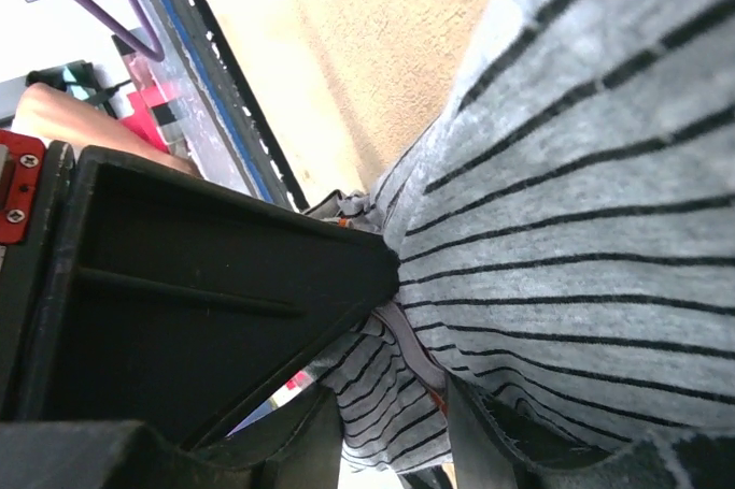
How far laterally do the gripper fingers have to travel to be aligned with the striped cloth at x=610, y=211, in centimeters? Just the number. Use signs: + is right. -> 2.8
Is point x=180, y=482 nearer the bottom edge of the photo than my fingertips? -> yes
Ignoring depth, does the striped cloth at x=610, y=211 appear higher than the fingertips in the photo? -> yes
